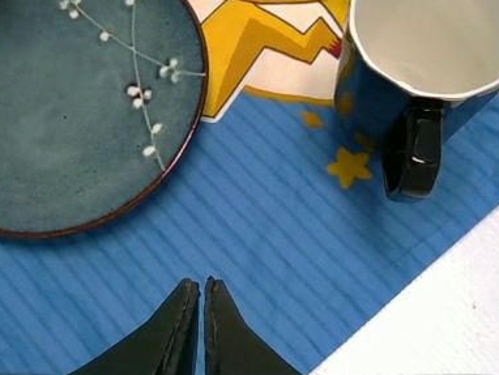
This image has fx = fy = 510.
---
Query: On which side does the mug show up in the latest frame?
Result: Right.
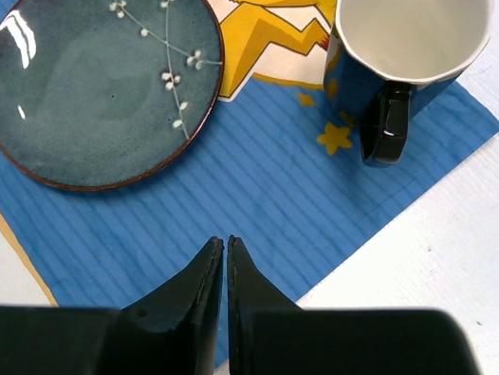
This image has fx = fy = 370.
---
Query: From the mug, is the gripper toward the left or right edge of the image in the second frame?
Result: Left.
